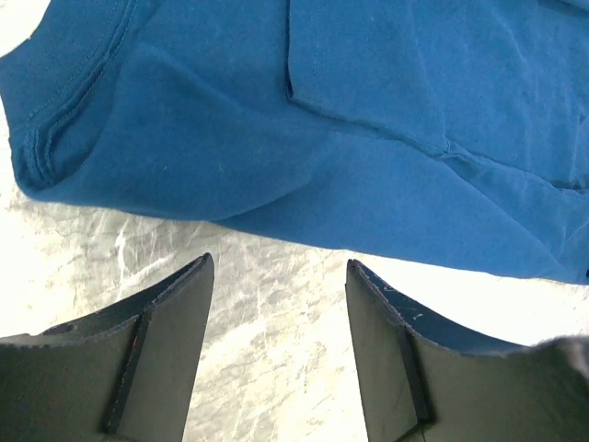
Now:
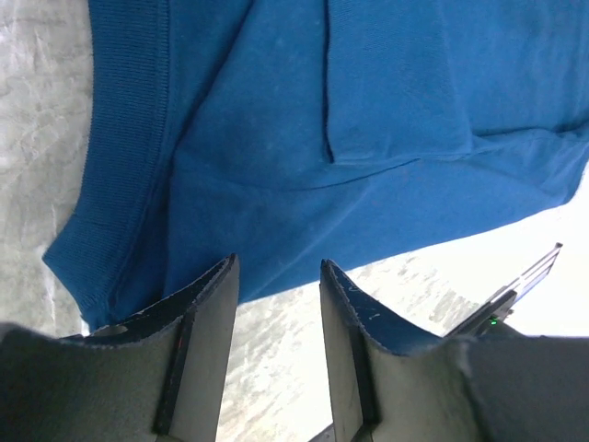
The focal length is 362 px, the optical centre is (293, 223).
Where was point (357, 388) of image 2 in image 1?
on the gripper
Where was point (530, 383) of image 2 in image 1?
on the gripper
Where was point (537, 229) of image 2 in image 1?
hidden
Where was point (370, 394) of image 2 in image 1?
on the gripper
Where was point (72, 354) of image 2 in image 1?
on the gripper
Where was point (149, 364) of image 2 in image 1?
on the gripper
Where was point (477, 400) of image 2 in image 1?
on the gripper
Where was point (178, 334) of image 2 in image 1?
on the gripper
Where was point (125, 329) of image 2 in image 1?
on the gripper
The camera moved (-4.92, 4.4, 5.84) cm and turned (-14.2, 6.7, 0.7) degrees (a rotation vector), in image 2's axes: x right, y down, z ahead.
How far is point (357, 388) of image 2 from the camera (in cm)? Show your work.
Same point in image 1: it moves with the camera, so can't triangulate
Estimated depth ≈ 6.2 cm
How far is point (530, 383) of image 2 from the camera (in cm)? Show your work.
Same point in image 1: it moves with the camera, so can't triangulate
Estimated depth ≈ 3.1 cm
